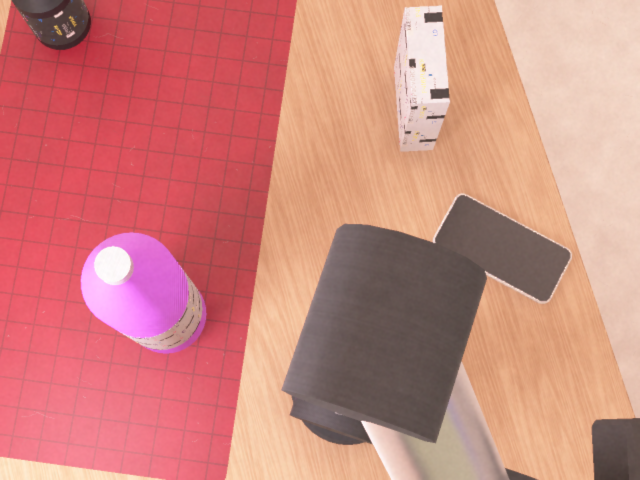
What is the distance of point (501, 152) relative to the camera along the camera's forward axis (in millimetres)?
1210

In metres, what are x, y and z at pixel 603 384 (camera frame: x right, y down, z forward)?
(0.314, 0.160, 1.155)

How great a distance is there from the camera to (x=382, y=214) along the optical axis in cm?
119.5

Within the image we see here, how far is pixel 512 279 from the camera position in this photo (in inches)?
46.09

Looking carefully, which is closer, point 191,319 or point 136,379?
point 191,319

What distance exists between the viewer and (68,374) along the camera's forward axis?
115.9 centimetres

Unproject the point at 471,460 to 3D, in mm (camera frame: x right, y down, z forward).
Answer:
(94, 137, 648)

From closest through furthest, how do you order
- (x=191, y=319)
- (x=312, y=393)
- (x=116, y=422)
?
(x=312, y=393) → (x=191, y=319) → (x=116, y=422)

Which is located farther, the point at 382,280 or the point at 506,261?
the point at 506,261

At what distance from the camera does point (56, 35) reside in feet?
3.922

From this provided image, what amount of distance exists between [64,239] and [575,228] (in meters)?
1.042

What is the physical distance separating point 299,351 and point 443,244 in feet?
1.982

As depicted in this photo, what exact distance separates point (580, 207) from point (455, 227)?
2.618 ft

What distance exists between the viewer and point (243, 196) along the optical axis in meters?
1.200

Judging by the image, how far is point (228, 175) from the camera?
47.44 inches

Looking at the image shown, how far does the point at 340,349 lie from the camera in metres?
0.574

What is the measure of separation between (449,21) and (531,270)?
1.033 ft
